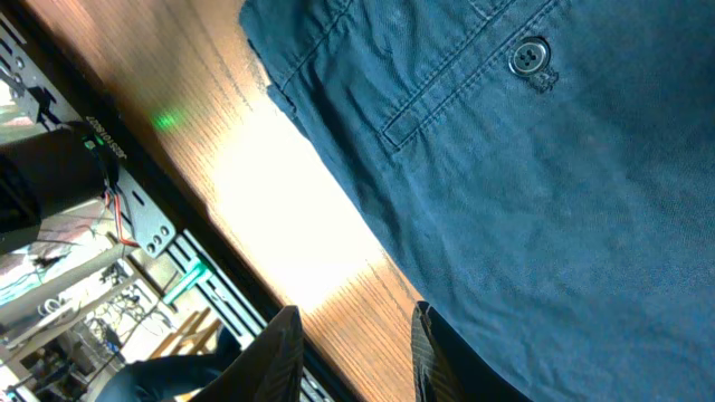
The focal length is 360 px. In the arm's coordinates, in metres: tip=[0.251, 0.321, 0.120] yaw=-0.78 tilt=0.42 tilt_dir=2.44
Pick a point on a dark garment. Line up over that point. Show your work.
Dark garment: pixel (527, 182)
Where the gripper would land: (444, 179)
Error right in the picture ~ 0.038 m
Error up in the picture ~ 0.005 m
Picture right, in the arm's axes = (cos(yaw), sin(yaw)) = (cos(-0.78), sin(-0.78)) = (0.711, -0.703)
Picture up, in the arm's axes = (-sin(yaw), cos(yaw)) = (0.703, 0.711)
Move = error right * picture right + error up * picture up = 0.038 * (0.711, -0.703) + 0.005 * (0.703, 0.711) = (0.031, -0.023) m
Goal = tip + move = (0.251, 0.321) + (0.031, -0.023) = (0.282, 0.298) m
Distance to move = sqrt(0.031**2 + (-0.023)**2) = 0.039 m
Lined up before moving (within 0.02 m)? 0.039 >= 0.02, so no
